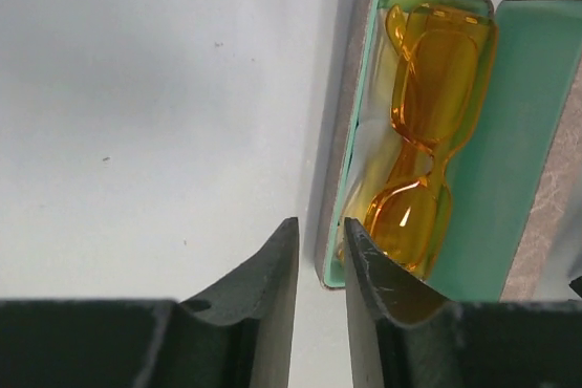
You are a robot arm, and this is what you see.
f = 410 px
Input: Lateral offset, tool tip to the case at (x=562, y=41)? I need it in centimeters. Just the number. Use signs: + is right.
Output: 9.0
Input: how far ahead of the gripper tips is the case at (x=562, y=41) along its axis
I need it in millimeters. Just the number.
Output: 51
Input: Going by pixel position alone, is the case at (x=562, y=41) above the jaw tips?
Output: yes
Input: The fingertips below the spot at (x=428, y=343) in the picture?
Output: no
